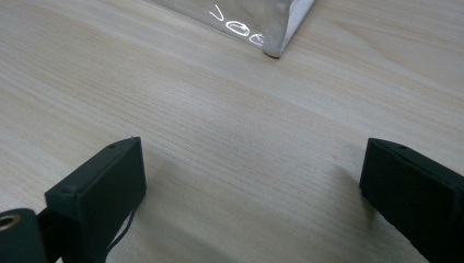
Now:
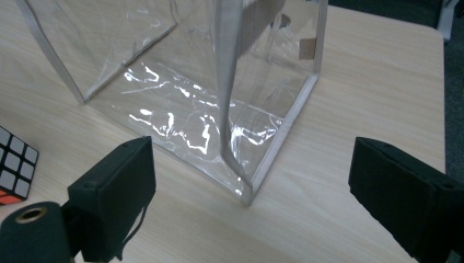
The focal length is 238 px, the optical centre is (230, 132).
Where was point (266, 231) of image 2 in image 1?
[309, 94]
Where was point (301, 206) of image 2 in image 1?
[366, 62]
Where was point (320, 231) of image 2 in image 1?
[402, 95]
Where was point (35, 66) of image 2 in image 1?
out of view
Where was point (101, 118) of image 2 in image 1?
out of view
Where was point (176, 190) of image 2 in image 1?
[153, 40]
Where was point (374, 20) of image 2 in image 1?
out of view
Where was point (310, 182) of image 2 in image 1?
[376, 32]
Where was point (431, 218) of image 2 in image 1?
on the gripper
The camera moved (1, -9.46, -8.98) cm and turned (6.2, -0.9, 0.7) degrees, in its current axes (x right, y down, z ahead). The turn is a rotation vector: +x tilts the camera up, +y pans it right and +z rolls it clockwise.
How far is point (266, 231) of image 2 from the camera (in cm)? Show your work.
Match in image 1: (309, 94)
Lens distortion: small
With the camera's turn undone = (309, 94) rotated by (-6.2, 0.9, -0.7) degrees = (312, 119)
Disparity in y = 119 - 231 = -112 px
Pixels from centre = 119 - 132 = -13 px
Depth = (focal length * move down - pixels from centre * move ahead) / disparity = (238 * (-9.46) - (-13) * (-8.98)) / (-112) = (-2251.48 - 116.74) / (-112) = -2368.22 / (-112) = 21.1 cm
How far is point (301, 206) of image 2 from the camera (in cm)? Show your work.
Match in image 1: (366, 62)
Lens distortion: small
With the camera's turn undone = (366, 62) rotated by (-6.2, 0.9, -0.7) degrees = (367, 87)
Disparity in y = 87 - 206 = -119 px
Pixels from centre = 87 - 132 = -45 px
Depth = (focal length * move down - pixels from centre * move ahead) / disparity = (238 * (-9.46) - (-45) * (-8.98)) / (-119) = (-2251.48 - 404.1) / (-119) = -2655.58 / (-119) = 22.3 cm
